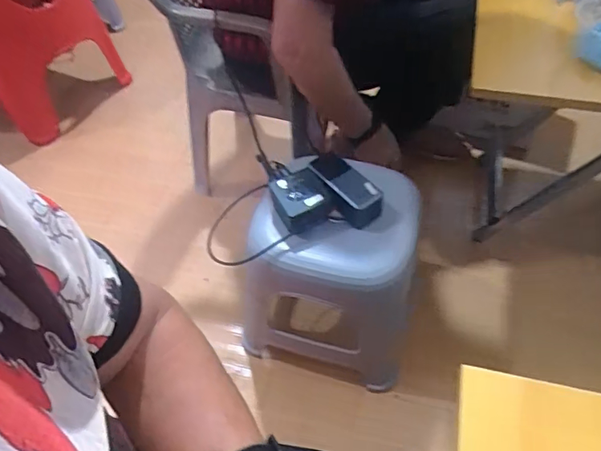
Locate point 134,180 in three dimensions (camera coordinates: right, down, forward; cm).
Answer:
(-43.2, -11.8, 125.7)

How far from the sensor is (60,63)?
1.50 m

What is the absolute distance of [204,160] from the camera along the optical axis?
1.11 m

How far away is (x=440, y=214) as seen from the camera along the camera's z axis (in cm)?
118.6

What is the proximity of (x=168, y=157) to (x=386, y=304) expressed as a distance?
2.088ft

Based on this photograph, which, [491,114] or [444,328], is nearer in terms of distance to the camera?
[444,328]

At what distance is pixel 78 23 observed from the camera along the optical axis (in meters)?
1.21

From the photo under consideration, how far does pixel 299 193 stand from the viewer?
0.72 m

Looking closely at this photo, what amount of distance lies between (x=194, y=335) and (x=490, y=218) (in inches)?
35.17

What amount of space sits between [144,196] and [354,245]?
68.8 cm

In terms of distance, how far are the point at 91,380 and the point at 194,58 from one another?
79.8 cm

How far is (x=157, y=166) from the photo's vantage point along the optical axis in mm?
1218

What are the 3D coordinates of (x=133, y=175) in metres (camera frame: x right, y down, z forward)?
(-0.436, -0.131, 1.263)

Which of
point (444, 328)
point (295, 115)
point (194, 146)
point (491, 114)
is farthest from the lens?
point (491, 114)

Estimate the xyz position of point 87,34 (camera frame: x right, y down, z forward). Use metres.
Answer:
(-0.537, -0.481, 1.221)

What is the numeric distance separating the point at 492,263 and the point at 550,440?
740mm

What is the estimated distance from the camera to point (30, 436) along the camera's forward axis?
0.19 m

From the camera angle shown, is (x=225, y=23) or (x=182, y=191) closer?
(x=225, y=23)

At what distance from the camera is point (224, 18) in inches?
30.59

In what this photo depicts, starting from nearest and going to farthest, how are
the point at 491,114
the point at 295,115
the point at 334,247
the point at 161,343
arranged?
the point at 161,343
the point at 334,247
the point at 295,115
the point at 491,114

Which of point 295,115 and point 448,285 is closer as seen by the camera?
point 295,115

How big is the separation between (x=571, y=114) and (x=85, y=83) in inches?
55.96

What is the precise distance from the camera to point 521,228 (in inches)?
43.56
